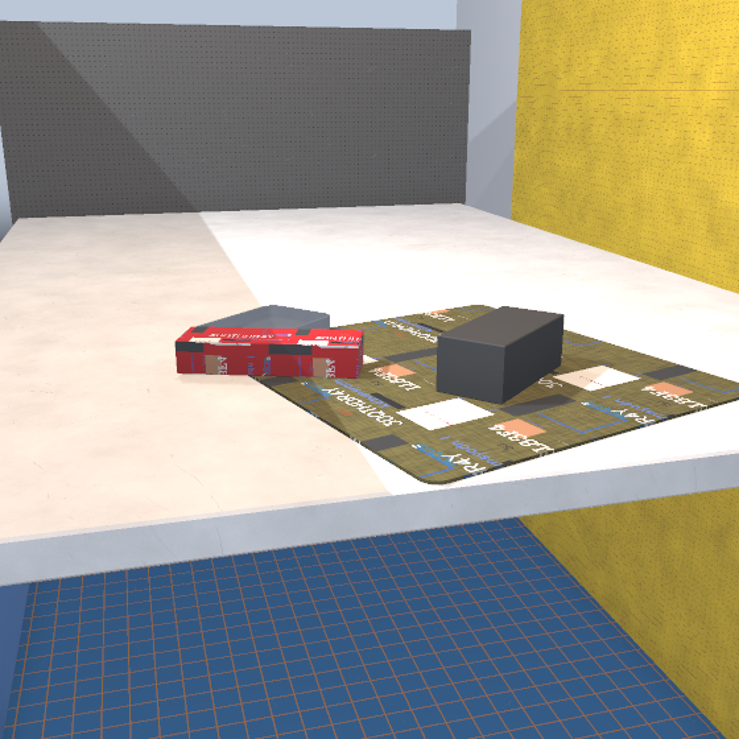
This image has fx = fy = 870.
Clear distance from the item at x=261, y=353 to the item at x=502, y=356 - 6.6 cm
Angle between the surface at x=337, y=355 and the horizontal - 90 degrees
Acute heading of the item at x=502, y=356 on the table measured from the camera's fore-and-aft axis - 33 degrees
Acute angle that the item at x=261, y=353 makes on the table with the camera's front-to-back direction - 85 degrees
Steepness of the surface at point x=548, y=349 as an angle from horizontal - 90 degrees
